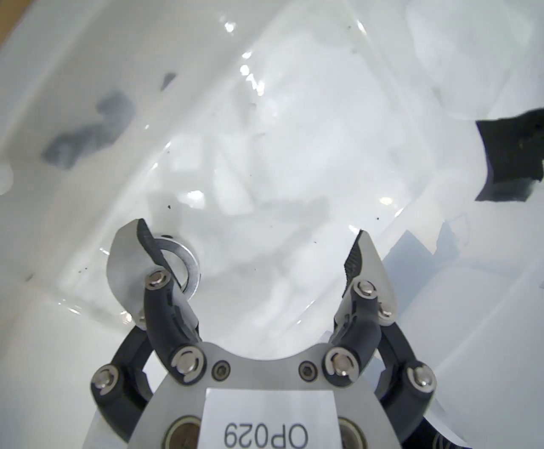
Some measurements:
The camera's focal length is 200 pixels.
camera depth of pixel column 141, row 390:
6.5 cm
closer one (pixel column 56, row 214, pixel column 297, row 346):
pixel column 56, row 214
distance camera to pixel column 53, row 299:
11.1 cm
front-most of pixel column 77, row 132, pixel column 178, row 267:
pixel column 77, row 132
